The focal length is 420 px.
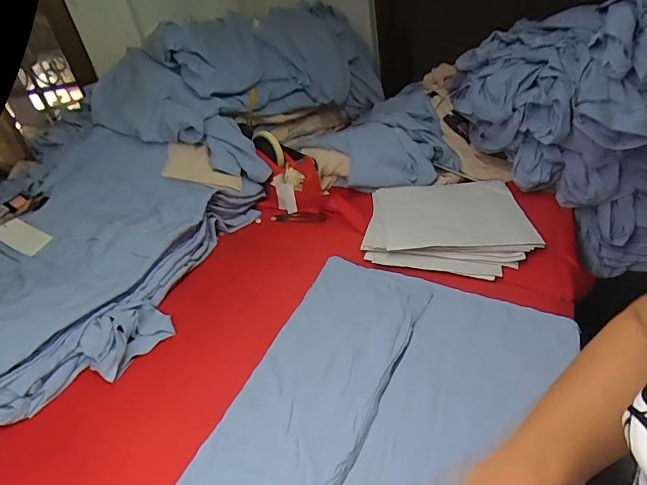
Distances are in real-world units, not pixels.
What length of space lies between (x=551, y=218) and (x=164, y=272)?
64.8cm

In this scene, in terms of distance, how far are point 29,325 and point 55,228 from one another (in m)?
0.248

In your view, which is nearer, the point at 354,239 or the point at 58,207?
the point at 354,239

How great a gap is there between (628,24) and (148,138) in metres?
0.829

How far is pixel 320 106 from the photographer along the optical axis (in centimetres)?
113.4

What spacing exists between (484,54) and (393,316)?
50.3 centimetres

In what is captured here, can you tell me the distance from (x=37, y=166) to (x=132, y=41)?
43.9cm

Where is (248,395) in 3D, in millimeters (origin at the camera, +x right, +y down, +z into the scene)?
(-86, 180, 498)

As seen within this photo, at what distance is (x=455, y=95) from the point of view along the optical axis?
2.811 feet

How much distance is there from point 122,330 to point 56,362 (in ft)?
0.264

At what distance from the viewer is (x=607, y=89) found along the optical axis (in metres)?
0.589

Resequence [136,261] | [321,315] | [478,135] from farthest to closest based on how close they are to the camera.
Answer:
[478,135] → [136,261] → [321,315]

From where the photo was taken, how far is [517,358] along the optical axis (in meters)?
0.493

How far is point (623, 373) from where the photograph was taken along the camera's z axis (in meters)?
0.293

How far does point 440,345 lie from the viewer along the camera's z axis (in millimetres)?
520

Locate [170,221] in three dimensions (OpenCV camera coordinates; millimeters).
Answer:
(-261, -36, 743)

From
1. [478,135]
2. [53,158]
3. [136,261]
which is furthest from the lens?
[53,158]

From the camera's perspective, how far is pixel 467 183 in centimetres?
79.4

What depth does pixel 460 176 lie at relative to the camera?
81.4 cm

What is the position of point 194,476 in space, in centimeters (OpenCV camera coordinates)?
(-12.5, 22.9, 42.1)

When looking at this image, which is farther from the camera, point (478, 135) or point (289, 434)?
point (478, 135)

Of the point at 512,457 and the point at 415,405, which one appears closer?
the point at 512,457

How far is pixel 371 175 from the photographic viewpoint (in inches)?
32.64
